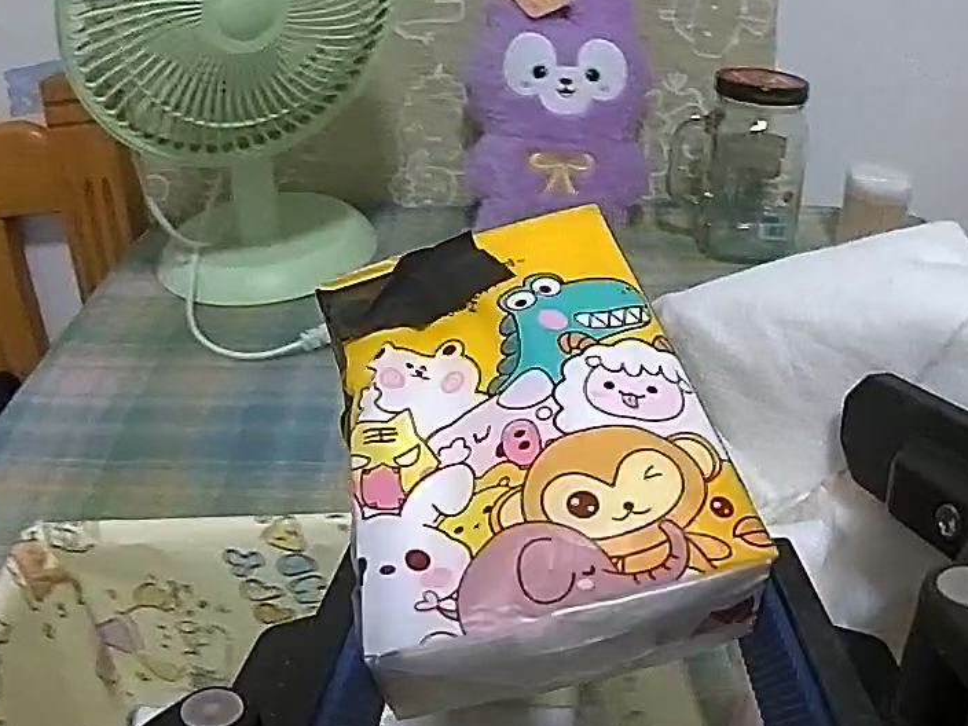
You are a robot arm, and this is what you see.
Q: Sorting by position in the frame with the highest in the image listed first, which of the yellow cartoon tissue pack or the purple plush toy comes first?
A: The purple plush toy
Q: If the yellow cartoon tissue pack gets picked up only if it is not closer to the camera than the purple plush toy, does the yellow cartoon tissue pack get picked up?
A: No
Q: Assuming they are the same real size, which would fill less of this camera's frame, the yellow cartoon tissue pack or the purple plush toy?
A: The purple plush toy
Q: Viewed upside down, would the purple plush toy look higher in the photo than the yellow cartoon tissue pack?
A: No
